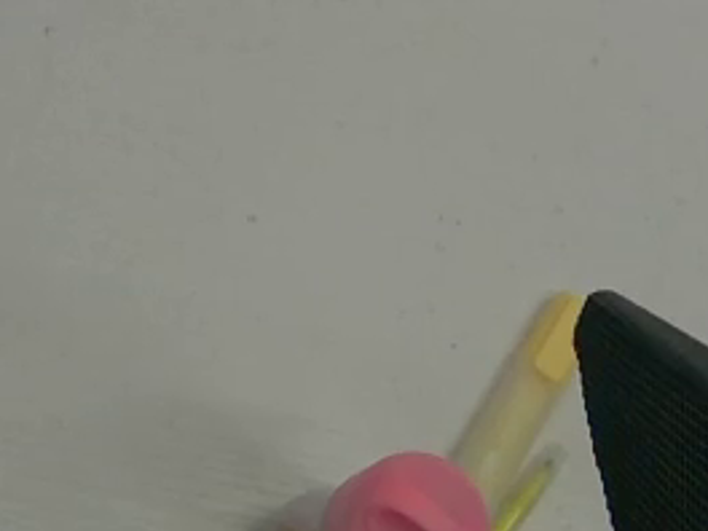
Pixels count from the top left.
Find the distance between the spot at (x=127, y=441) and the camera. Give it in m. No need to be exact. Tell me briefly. About 0.40 metres from the camera.
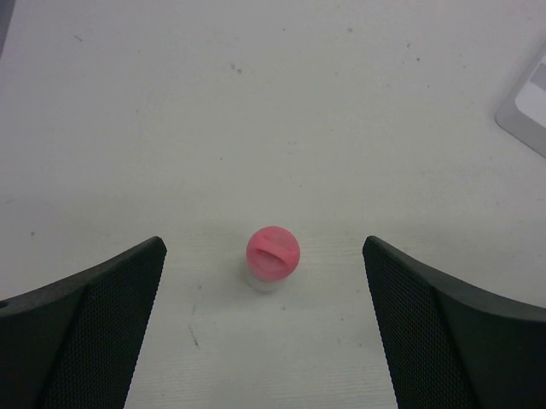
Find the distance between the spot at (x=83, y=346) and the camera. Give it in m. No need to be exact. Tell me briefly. About 0.09 metres from the camera.
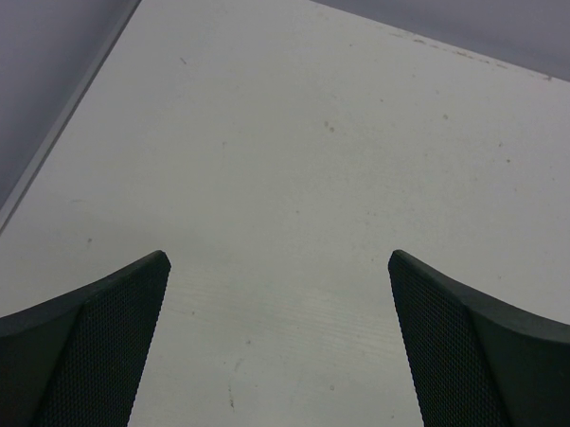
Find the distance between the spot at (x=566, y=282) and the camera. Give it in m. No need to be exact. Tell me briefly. About 0.44 metres from the camera.
